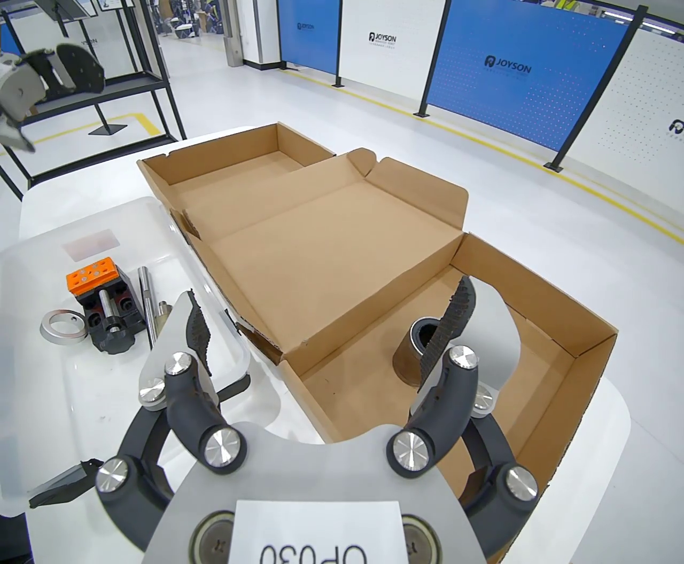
[INFO] farther from lens, pixel (446, 56) or pixel (524, 452): Pixel (446, 56).
[INFO] 3D distance between the orange-topped black block at (101, 298) and the slim polished steel rod at (146, 305): 50 mm.
[INFO] farther of the orange-topped black block at (101, 298) and pixel (453, 30): Pixel (453, 30).
